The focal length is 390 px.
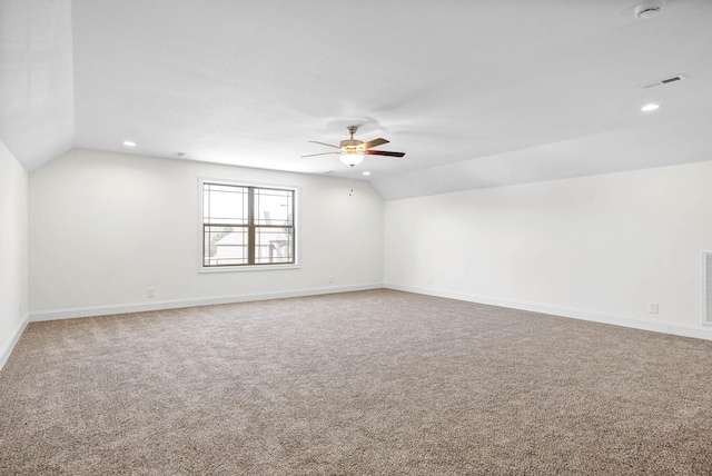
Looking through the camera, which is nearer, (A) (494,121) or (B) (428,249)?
(A) (494,121)

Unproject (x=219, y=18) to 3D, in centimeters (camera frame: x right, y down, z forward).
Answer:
(-79, -127, 228)

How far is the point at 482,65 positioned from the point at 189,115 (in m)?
2.94

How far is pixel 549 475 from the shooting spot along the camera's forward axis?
192 cm

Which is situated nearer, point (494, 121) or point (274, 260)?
point (494, 121)

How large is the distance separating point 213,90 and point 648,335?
5579mm

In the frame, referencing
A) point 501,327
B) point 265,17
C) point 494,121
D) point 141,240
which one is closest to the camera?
point 265,17

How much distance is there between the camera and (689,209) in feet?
15.7

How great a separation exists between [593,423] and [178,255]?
5990 millimetres

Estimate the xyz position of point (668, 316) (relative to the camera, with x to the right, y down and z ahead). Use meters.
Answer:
(3.93, 0.99, 4.96)

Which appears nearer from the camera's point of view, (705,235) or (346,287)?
(705,235)

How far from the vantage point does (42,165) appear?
17.5ft

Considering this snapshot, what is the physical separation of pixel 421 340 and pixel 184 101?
350 cm

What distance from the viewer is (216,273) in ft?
22.4

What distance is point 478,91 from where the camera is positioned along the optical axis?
3.47 m

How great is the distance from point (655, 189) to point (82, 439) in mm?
6365

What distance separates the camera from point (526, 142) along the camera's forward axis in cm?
526

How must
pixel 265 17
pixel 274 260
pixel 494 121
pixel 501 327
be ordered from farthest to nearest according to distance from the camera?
pixel 274 260 → pixel 501 327 → pixel 494 121 → pixel 265 17

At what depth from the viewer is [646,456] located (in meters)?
2.11

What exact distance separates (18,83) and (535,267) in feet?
21.4

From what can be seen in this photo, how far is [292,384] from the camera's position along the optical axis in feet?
10.3

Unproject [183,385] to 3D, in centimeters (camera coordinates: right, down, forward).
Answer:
(-138, 117, 313)

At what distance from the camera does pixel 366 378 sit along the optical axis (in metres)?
3.27
